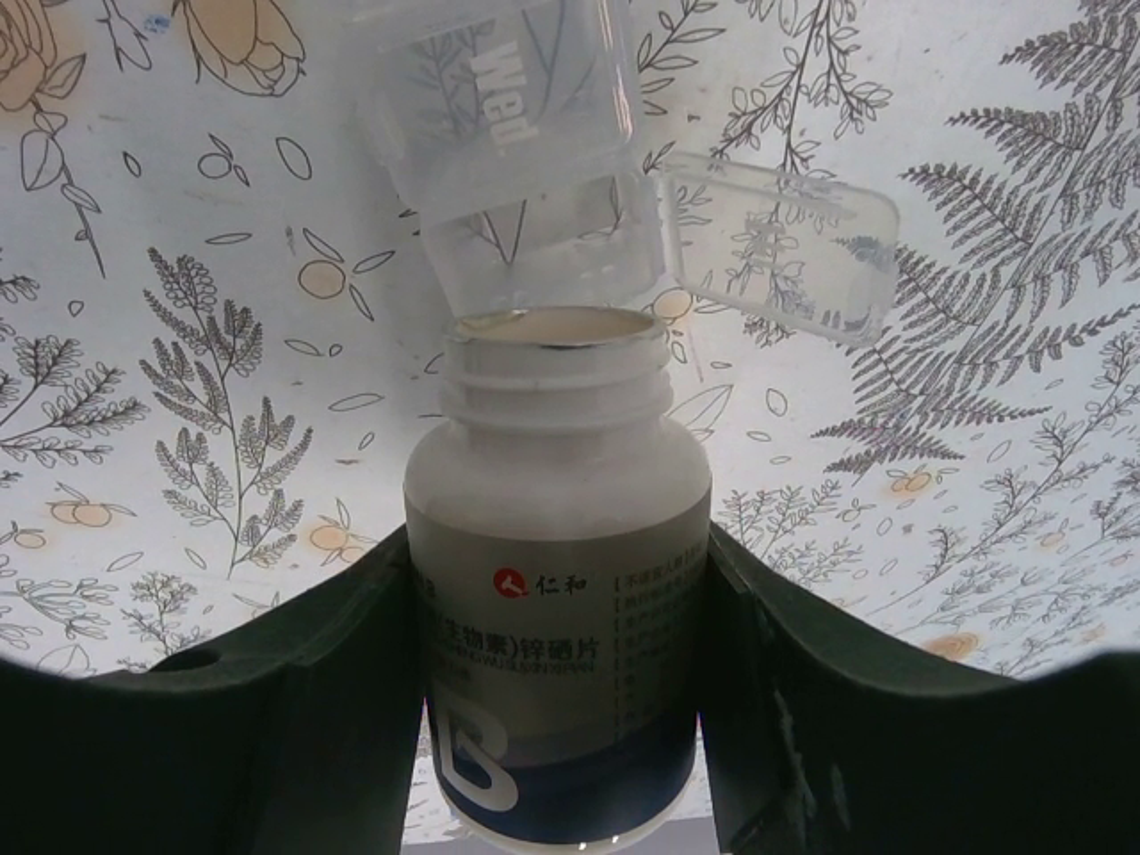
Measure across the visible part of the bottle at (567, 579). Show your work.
Actual span ≈ 4.3 cm
Endpoints: (419, 579), (699, 579)
Apparent span = 699 - 419 = 280 px
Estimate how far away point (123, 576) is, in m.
0.20
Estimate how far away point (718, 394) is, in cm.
18.6
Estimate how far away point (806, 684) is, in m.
0.07
